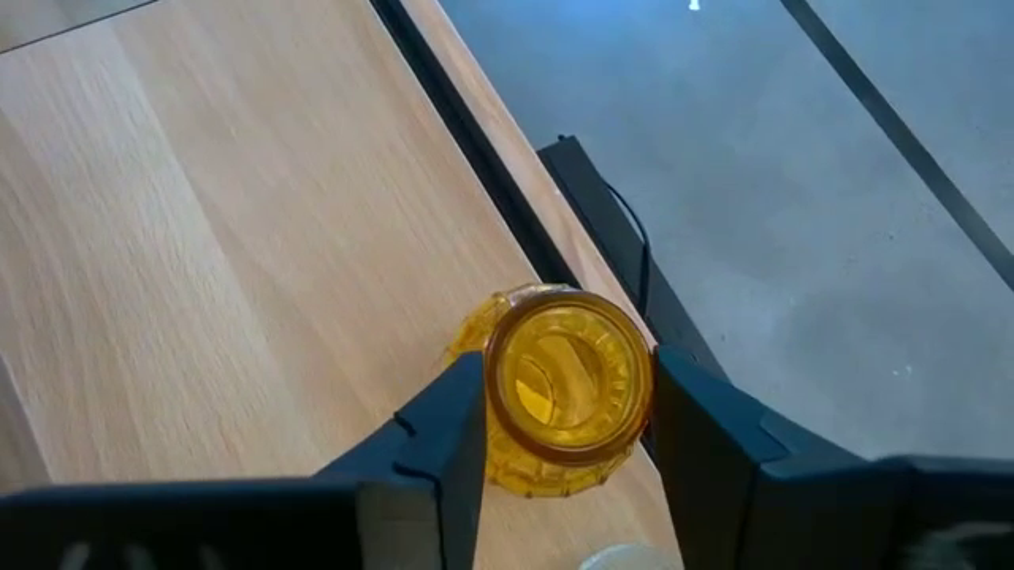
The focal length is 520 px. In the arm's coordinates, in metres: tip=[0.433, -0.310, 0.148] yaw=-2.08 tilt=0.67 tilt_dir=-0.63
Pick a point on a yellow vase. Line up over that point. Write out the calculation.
Yellow vase: at (558, 339)
Where the gripper would land: (568, 372)
Gap right in the picture: about -0.003 m
Gap up in the picture: about 0.007 m
Picture right, in the arm's axes = (cos(yaw), sin(yaw)) = (cos(-2.08), sin(-2.08)) = (-0.487, -0.873)
Picture up, in the arm's axes = (-sin(yaw), cos(yaw)) = (0.873, -0.487)
Move = gap right * picture right + gap up * picture up = -0.003 * (-0.487, -0.873) + 0.007 * (0.873, -0.487) = (0.008, -0.001) m
Goal = tip + move = (0.433, -0.310) + (0.008, -0.001) = (0.441, -0.311) m
Length of the move = sqrt(0.008^2 + (-0.001)^2) = 0.008 m
Lined up already (within 0.02 m)? 0.008 < 0.02, so yes
